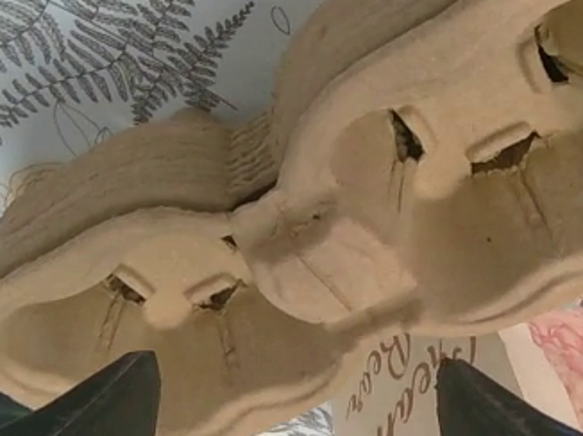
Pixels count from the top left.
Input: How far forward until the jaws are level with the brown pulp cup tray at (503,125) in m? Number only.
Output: 0.087
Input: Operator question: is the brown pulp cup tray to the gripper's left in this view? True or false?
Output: False.
